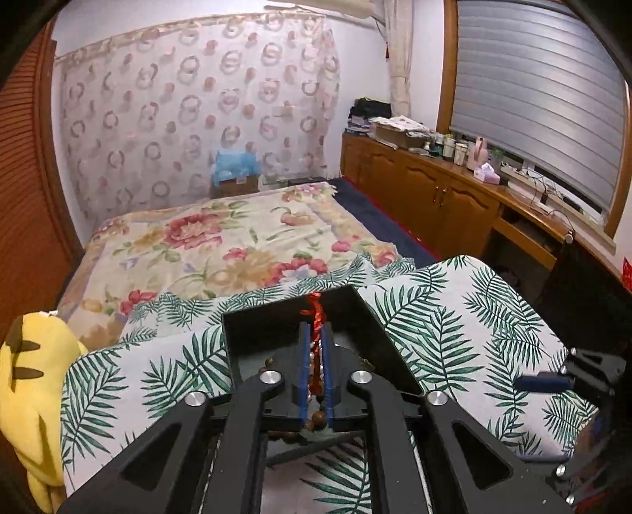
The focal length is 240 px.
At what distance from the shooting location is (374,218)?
3.584 ft

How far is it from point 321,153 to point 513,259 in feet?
5.696

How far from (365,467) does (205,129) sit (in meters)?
1.999

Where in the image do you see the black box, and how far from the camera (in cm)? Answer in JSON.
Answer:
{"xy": [245, 340], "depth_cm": 21.8}

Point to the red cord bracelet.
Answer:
[318,316]

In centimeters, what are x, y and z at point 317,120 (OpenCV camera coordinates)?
(1.5, -124.0, 176.4)

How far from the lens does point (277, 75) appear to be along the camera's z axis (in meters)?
1.424

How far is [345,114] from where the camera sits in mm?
1853

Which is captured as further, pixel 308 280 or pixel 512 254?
pixel 512 254

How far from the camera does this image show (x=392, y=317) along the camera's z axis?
276 millimetres

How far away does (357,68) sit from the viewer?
5.199 feet

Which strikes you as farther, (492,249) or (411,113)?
(411,113)

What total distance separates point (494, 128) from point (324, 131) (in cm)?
139.4

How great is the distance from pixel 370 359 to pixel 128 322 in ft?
2.160

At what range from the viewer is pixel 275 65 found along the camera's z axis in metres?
1.364

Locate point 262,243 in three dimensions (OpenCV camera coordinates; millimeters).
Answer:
(-198, -95, 894)

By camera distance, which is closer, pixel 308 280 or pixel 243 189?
pixel 308 280

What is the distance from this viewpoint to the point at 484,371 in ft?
0.697

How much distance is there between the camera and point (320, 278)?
2.337 ft
